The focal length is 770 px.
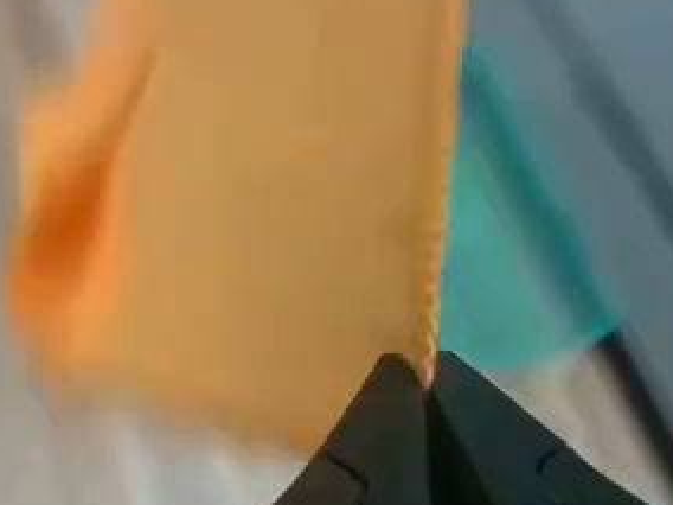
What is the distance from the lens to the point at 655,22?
8.282ft

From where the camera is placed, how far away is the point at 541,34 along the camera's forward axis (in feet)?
7.606

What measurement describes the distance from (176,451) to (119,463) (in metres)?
0.032

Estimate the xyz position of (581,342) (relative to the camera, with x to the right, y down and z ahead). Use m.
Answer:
(0.171, 0.063, 0.537)

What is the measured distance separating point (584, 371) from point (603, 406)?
0.029 m

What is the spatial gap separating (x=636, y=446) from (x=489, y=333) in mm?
138

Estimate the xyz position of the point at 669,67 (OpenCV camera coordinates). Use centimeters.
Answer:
(105.1, -58.4, 242.6)

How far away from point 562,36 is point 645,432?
78.75 inches

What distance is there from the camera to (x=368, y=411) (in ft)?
0.280

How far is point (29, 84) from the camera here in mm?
513

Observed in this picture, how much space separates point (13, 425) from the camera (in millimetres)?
407

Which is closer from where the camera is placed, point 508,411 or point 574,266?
point 508,411

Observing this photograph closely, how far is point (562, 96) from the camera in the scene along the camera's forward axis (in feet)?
7.275

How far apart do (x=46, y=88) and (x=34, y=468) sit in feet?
0.835

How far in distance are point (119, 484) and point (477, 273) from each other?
0.987 feet

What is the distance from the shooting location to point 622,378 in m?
0.592

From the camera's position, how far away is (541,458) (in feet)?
0.238

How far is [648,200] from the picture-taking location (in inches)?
84.04

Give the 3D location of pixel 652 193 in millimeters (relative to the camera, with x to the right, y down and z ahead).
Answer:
(883, -166, 2150)
